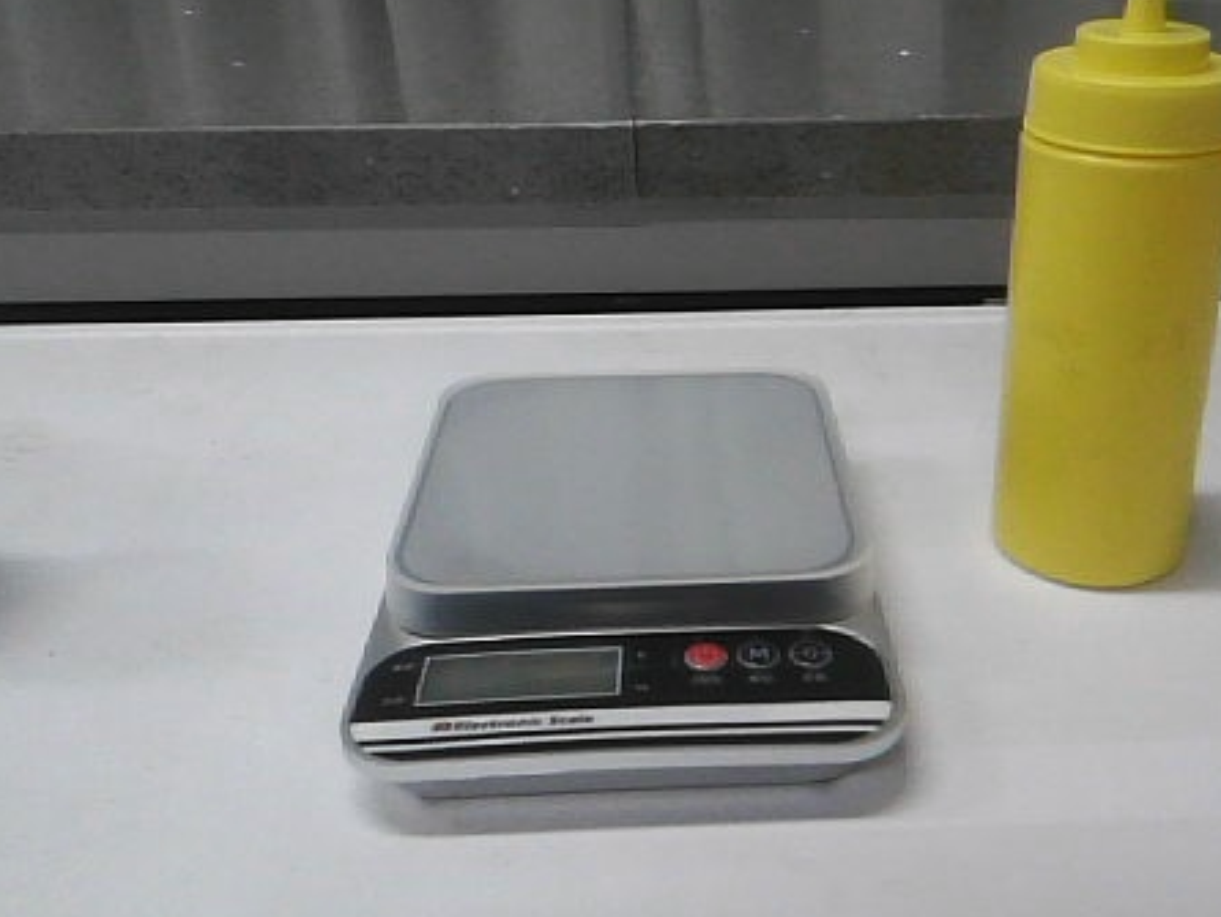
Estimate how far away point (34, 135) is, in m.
0.625
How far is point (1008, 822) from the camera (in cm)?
33.7
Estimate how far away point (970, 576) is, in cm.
43.9
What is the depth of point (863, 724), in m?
0.341
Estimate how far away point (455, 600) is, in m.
0.378
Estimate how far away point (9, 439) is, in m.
0.539
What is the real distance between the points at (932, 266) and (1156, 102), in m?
0.301
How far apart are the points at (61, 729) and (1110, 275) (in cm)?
32.4
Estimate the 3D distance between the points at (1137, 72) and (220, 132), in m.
0.431
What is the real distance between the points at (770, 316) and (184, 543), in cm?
29.5
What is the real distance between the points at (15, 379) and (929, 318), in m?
0.416
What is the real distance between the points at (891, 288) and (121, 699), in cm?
41.2
